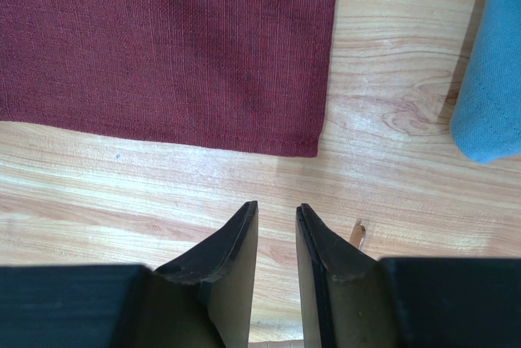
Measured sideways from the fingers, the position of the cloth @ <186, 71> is 45 millimetres to the left.
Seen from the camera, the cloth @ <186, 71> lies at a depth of 159 millimetres.
